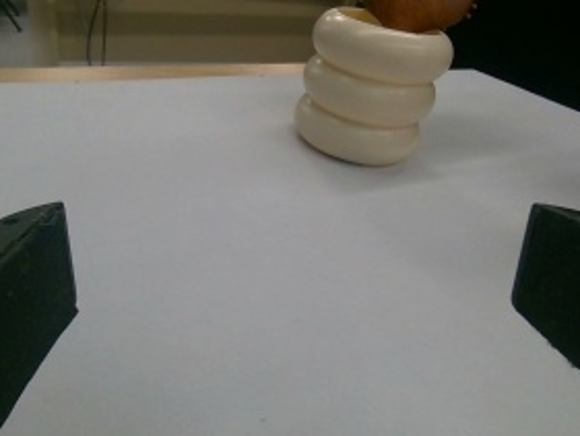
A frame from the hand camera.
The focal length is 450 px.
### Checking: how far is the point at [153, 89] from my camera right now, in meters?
0.409 m

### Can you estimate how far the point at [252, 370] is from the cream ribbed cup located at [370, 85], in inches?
8.6 in

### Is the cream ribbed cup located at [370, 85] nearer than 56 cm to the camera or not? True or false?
True

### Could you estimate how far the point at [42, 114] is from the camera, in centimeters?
32.3 cm

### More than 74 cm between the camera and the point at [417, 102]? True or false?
False

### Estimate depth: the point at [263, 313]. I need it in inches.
8.3 in

